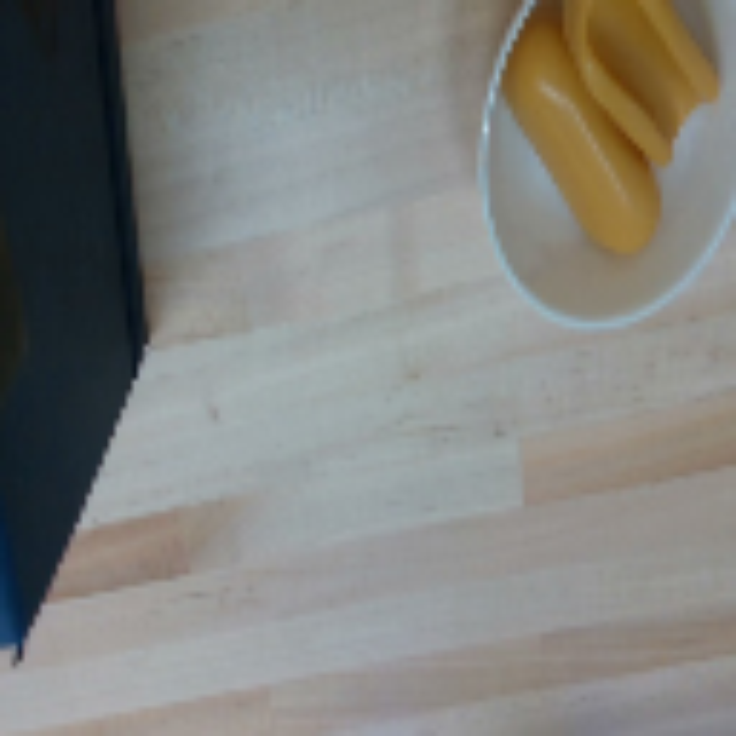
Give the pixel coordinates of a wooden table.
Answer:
(x=405, y=462)
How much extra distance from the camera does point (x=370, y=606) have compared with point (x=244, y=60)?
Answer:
about 11.3 centimeters
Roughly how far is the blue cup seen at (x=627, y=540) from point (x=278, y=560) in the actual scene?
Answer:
I don't see any blue cup in this image.
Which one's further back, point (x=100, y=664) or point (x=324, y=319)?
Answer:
point (x=100, y=664)
